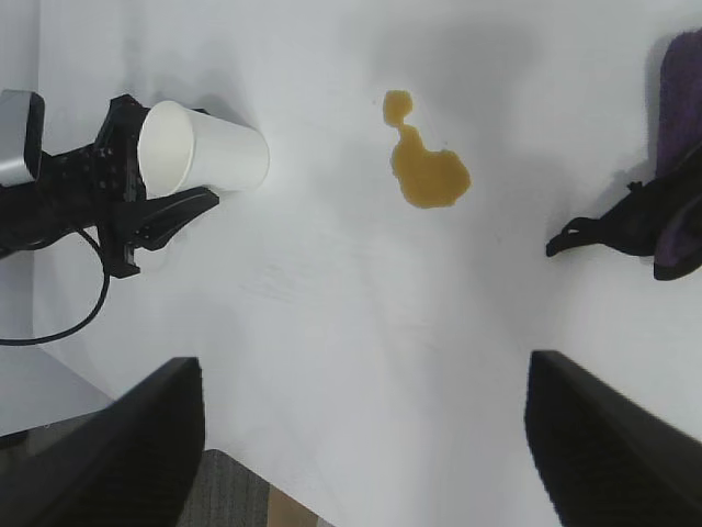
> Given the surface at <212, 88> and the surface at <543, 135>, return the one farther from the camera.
surface at <212, 88>
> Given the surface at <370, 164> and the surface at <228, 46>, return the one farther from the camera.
surface at <228, 46>
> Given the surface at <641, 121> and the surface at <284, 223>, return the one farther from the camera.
surface at <284, 223>
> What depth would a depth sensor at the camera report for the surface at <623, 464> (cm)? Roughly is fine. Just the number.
8
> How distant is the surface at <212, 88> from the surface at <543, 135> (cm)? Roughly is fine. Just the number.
30
